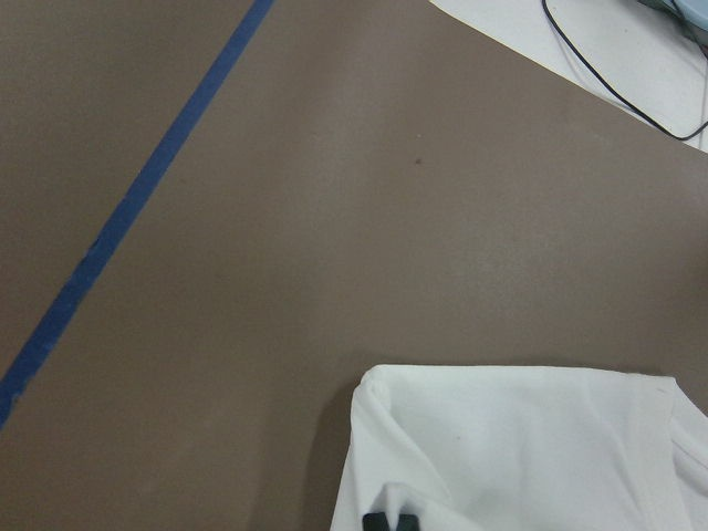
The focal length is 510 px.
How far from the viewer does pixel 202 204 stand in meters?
0.252

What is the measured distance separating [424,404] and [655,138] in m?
0.256

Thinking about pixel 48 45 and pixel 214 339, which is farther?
pixel 48 45

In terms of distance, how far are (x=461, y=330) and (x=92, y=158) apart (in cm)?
20.0

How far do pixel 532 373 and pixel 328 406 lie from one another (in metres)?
0.111

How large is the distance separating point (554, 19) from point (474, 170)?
324 mm

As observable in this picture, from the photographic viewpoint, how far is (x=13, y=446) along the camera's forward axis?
19.8 cm

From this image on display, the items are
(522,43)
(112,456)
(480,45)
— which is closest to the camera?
(112,456)

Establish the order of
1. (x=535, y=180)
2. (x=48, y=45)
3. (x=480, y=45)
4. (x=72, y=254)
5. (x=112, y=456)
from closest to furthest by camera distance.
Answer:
(x=112, y=456) → (x=72, y=254) → (x=48, y=45) → (x=535, y=180) → (x=480, y=45)

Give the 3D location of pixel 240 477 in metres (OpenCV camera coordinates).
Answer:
(-0.048, 0.088, 0.217)

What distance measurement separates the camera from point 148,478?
0.207 meters

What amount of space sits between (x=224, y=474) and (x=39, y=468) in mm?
70

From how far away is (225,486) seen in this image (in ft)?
0.702

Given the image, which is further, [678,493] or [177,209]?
[678,493]

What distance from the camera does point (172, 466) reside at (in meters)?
0.211

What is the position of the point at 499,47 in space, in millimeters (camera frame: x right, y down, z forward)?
(97, -148, 343)

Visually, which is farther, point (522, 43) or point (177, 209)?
point (522, 43)

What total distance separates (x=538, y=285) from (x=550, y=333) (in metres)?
0.027

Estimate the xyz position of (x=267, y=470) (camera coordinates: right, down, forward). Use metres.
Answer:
(-0.037, 0.087, 0.220)

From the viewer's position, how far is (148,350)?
22.3cm

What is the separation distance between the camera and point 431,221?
0.933ft

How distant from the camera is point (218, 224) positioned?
0.823ft

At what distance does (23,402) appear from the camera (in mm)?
204
